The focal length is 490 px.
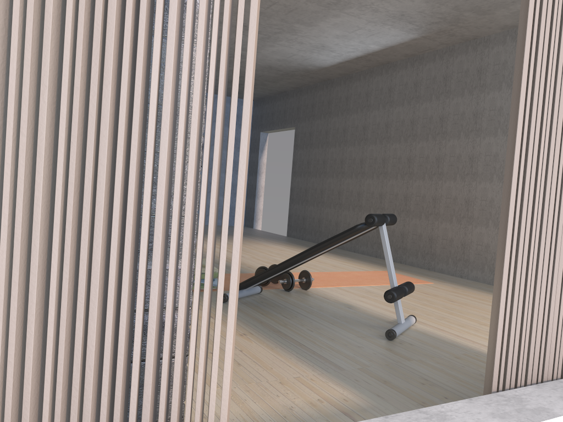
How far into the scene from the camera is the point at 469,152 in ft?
18.5

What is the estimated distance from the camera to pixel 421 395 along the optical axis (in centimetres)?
214

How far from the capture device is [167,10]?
1.48 m

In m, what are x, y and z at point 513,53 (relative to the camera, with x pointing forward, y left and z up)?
(5.19, -2.47, 1.68)

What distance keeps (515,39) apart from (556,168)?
4.21m

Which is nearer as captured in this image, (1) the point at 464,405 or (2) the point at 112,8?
(2) the point at 112,8

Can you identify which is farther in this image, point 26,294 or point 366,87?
point 366,87

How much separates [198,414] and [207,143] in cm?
60

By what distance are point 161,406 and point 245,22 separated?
533 centimetres

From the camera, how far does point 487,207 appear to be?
17.6 ft

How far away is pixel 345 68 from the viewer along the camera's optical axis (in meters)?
7.40

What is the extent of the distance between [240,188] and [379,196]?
6.05 meters

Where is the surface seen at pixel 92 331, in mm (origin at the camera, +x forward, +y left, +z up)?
(953, 370, -235)

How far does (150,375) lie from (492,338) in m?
1.13

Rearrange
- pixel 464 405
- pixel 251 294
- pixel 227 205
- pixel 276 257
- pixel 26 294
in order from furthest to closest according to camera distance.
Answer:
pixel 276 257 > pixel 251 294 > pixel 464 405 > pixel 227 205 > pixel 26 294

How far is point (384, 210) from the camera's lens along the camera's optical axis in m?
6.84

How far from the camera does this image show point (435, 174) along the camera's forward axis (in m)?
6.06

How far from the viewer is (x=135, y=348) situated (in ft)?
3.27

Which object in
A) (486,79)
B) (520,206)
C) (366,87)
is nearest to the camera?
(520,206)

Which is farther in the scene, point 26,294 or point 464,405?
point 464,405

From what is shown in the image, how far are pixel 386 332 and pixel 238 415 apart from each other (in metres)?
1.37

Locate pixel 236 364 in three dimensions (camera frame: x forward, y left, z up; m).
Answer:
(2.34, 0.21, -0.74)

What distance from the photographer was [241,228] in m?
1.10
